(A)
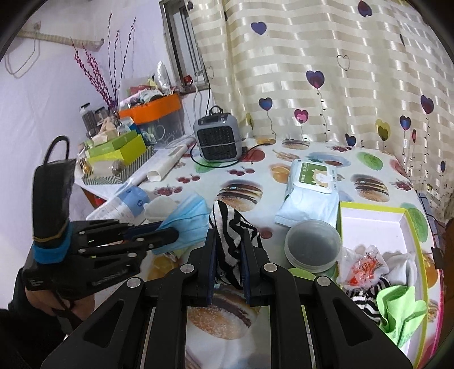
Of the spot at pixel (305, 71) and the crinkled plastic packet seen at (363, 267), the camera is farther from the spot at pixel (305, 71).
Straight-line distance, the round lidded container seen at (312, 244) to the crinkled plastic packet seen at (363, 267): 0.072m.
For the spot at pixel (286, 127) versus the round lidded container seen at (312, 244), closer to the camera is the round lidded container seen at (312, 244).
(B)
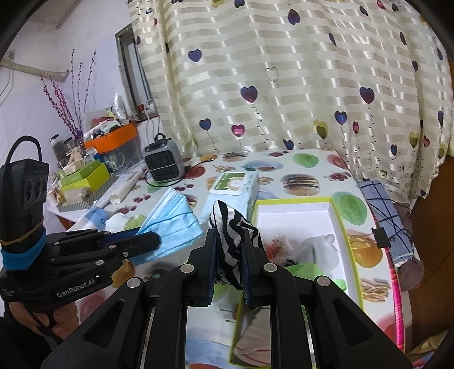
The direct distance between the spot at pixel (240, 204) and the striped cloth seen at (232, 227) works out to 0.185m.
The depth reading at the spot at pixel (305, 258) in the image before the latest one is 0.164m.
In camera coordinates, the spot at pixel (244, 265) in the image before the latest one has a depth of 0.083m.
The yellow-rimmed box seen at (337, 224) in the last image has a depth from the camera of 0.247m.
